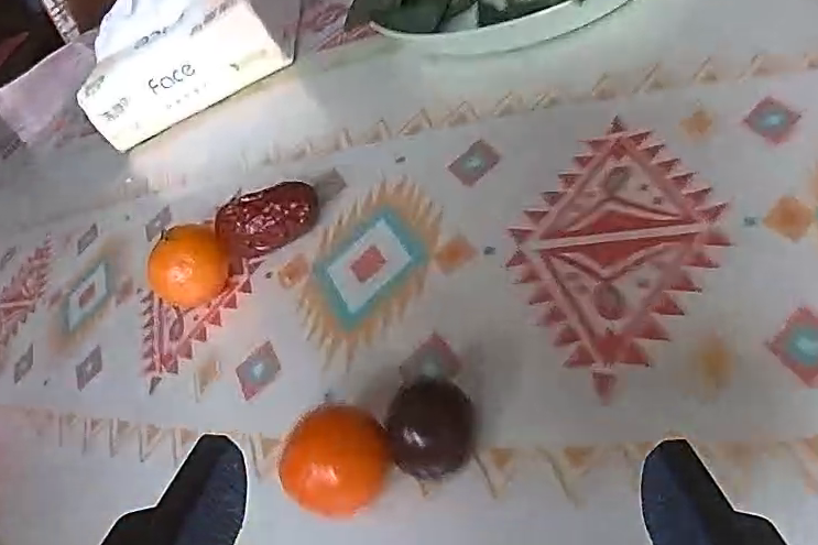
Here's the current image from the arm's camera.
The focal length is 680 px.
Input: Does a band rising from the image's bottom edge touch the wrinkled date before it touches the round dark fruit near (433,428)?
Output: No.
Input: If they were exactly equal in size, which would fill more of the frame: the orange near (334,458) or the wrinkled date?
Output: The orange.
